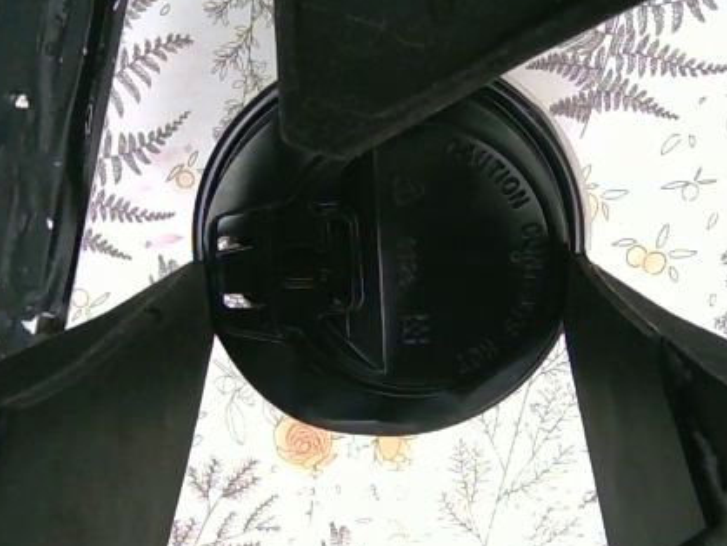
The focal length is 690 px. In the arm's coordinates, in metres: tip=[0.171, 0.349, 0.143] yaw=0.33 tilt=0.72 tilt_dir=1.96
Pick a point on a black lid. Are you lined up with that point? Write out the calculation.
Black lid: at (390, 280)
Where the gripper would land if it went straight down: (390, 276)
Gap right in the image ≈ 0.001 m
Gap up in the image ≈ 0.000 m
Image right, in the arm's axes = (cos(yaw), sin(yaw)) = (cos(0.33), sin(0.33)) = (0.946, 0.324)
Image up, in the arm's axes = (-sin(yaw), cos(yaw)) = (-0.324, 0.946)
Move = gap right × image right + gap up × image up = 0.001 × (0.946, 0.324) + 0.000 × (-0.324, 0.946) = (0.001, 0.000) m
Target = tip + move = (0.171, 0.349) + (0.001, 0.000) = (0.172, 0.349) m
Distance to move = √(0.001² + 0.000²) = 0.001 m
Lined up (within 0.02 m)? 0.001 < 0.02, so yes
